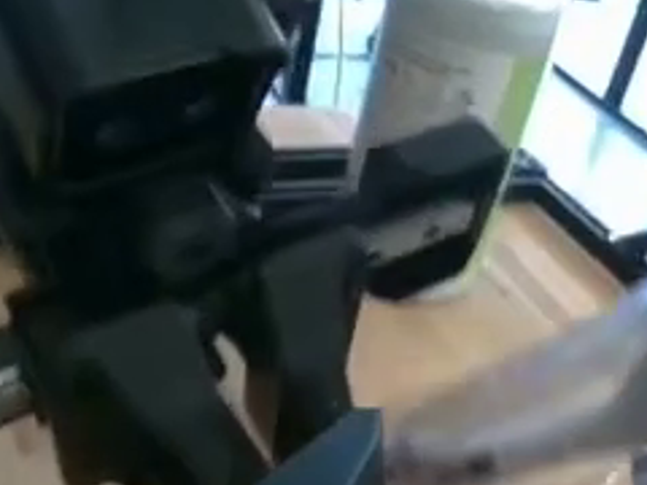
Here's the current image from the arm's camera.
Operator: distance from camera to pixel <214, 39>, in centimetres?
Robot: 17.4 centimetres
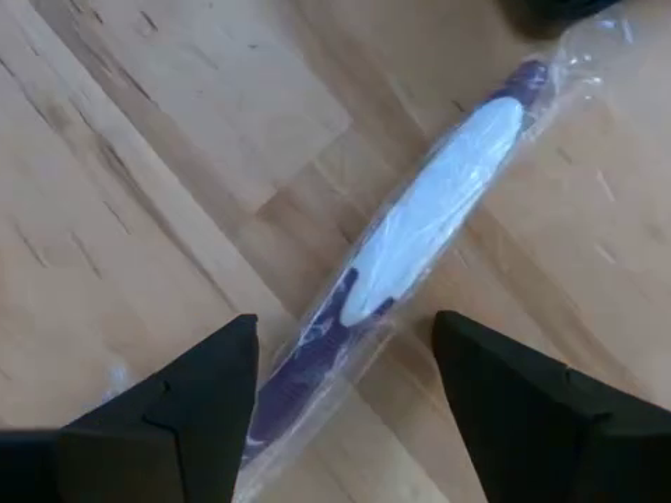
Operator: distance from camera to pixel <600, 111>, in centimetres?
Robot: 9.3 centimetres
